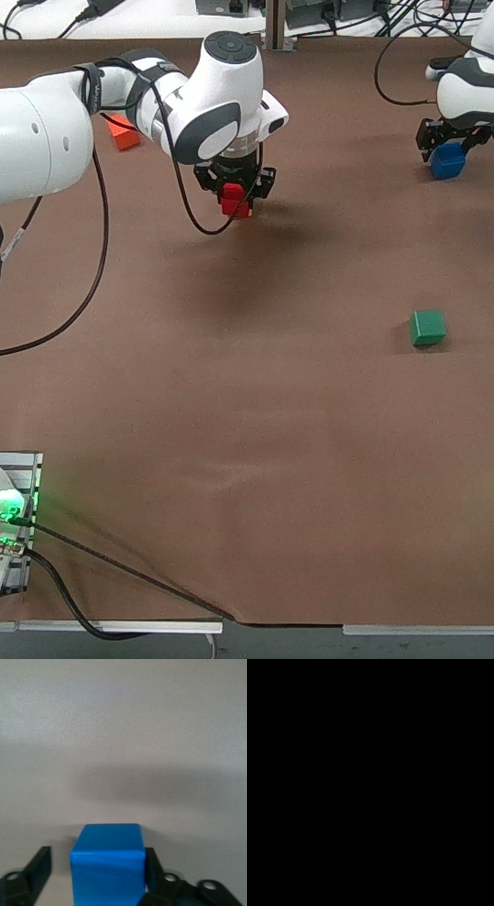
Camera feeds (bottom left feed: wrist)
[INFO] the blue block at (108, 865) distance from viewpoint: 126 mm.
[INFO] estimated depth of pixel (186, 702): 154 mm.
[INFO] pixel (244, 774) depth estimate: 162 mm.
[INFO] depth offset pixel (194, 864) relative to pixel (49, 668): 25 mm.
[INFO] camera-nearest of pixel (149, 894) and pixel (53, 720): Pixel (149, 894).
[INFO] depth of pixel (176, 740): 158 mm.
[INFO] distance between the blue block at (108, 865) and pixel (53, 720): 116 mm.
